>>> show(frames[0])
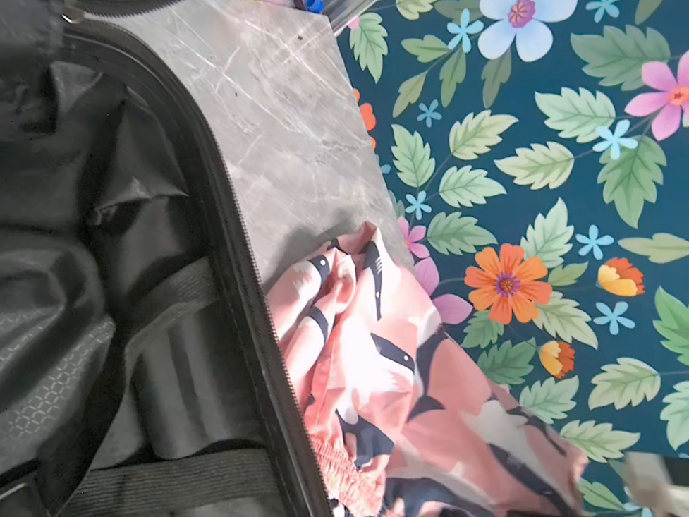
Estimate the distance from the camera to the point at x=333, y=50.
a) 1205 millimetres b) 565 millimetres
b
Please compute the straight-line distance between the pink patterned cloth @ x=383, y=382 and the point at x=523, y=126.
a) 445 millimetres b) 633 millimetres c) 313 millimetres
c
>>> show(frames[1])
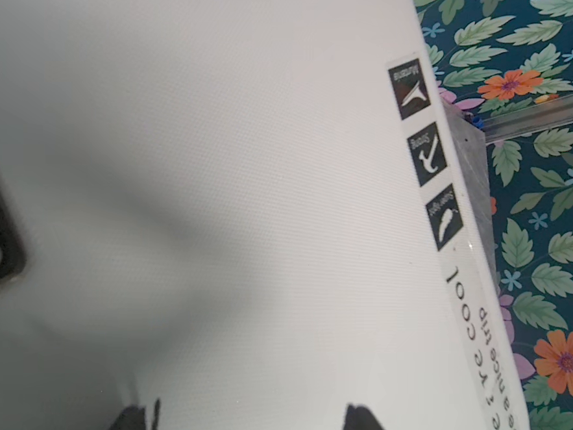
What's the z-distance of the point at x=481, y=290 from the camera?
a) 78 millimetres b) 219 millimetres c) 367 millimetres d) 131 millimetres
b
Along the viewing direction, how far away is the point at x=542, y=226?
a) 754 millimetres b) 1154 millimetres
a
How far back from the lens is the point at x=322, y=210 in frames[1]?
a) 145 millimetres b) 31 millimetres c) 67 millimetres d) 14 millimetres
a
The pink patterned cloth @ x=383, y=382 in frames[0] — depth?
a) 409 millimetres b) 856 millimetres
a
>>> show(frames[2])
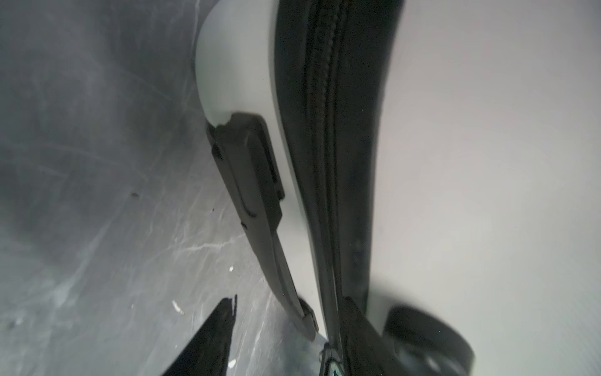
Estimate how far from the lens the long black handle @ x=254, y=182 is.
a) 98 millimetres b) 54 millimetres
a
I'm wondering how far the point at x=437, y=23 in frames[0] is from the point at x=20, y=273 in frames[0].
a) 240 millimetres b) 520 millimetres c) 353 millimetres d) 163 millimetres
b
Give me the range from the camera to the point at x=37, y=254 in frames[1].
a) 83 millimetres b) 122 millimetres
a
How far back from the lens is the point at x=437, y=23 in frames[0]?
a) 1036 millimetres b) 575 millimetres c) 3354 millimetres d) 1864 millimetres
b
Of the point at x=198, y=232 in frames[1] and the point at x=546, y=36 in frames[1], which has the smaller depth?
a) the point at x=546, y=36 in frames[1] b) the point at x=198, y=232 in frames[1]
b
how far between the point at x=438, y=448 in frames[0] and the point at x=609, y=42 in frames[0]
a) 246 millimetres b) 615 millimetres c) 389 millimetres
c
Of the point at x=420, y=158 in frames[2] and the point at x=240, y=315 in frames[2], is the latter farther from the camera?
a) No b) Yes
b
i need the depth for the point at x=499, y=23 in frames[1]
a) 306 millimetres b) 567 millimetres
b
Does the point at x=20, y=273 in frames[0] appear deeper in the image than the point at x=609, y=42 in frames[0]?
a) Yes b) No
b
